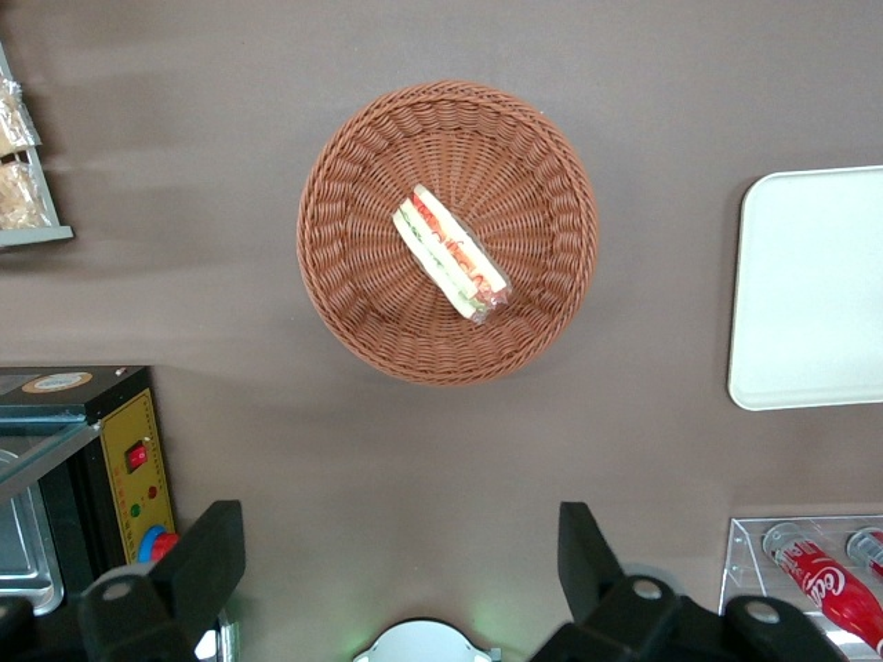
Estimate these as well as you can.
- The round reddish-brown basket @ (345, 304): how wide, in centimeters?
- 29.0 cm
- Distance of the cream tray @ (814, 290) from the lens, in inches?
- 23.2 in
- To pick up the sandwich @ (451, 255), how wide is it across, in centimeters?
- 5.3 cm
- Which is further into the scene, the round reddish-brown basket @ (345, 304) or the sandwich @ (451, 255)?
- the round reddish-brown basket
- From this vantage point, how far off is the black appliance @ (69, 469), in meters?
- 0.493 m
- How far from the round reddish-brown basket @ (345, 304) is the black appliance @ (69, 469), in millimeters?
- 298 mm
